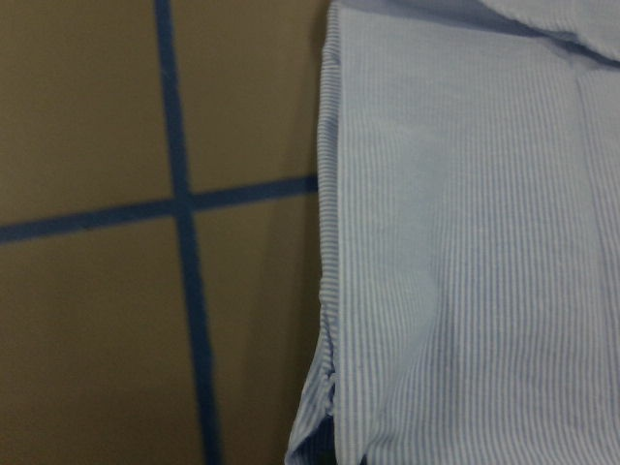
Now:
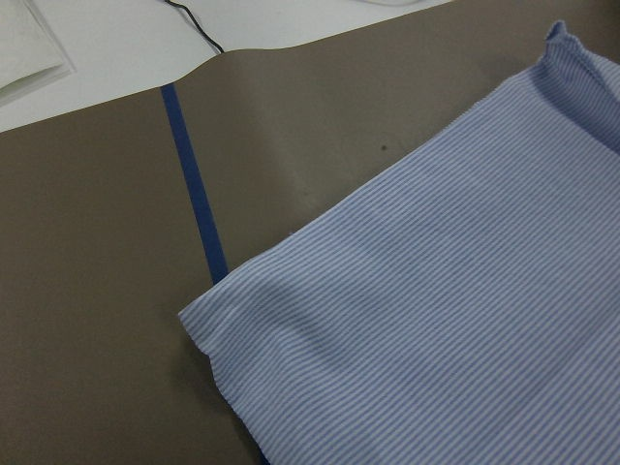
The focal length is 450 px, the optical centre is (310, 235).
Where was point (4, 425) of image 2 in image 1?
out of view
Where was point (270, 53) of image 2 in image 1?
out of view
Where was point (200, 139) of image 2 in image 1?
out of view
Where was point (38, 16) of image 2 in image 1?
out of view
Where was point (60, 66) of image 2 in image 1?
out of view
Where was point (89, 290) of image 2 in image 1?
out of view
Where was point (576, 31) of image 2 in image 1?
out of view
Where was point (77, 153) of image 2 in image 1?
out of view
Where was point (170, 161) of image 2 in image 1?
out of view
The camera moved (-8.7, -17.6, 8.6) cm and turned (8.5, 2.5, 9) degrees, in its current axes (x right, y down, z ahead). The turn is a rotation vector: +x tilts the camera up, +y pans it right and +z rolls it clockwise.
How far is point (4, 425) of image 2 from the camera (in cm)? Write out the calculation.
In image 1: out of view, so can't triangulate
Depth by eye ≈ 21.7 cm
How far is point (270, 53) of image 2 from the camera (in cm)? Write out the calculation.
In image 1: out of view, so can't triangulate
Depth by eye ≈ 33.8 cm
